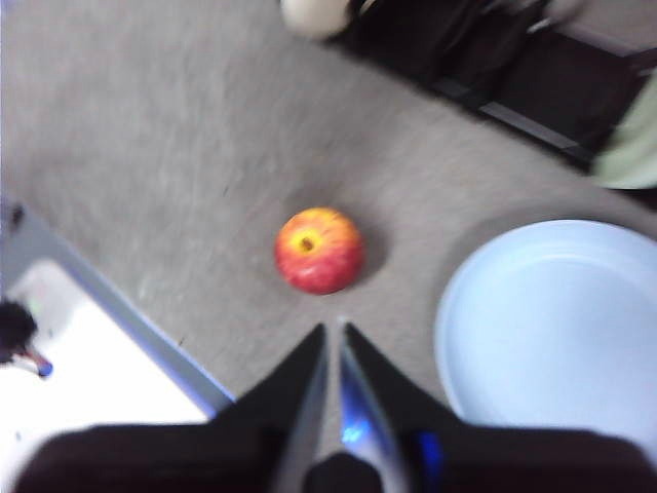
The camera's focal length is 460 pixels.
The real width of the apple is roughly 7.4 centimetres.
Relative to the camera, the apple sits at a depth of 36.8 centimetres.
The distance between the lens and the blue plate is 36.4 centimetres.
